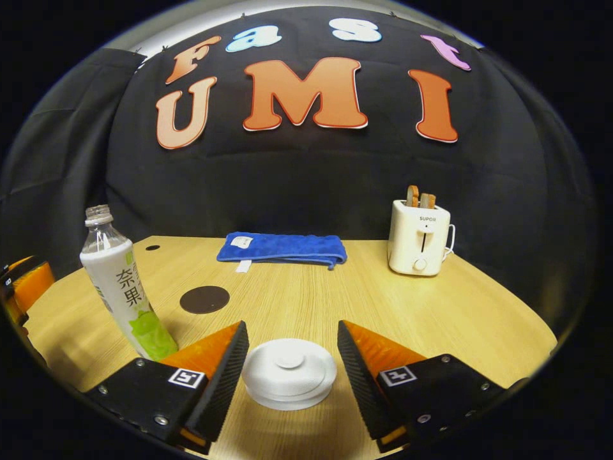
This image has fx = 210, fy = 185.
By my estimate, the folded blue towel @ (281, 247) is 568mm from the camera.
By my estimate, the white toaster @ (419, 237) is 408mm from the camera.
By my estimate, the table @ (453, 306) is 286mm from the camera.
By my estimate, the dark round coaster @ (204, 299) is 333mm from the camera.
By my estimate, the spot at (272, 211) is 673mm from the camera.
By my estimate, the spot at (324, 176) is 618mm from the camera.
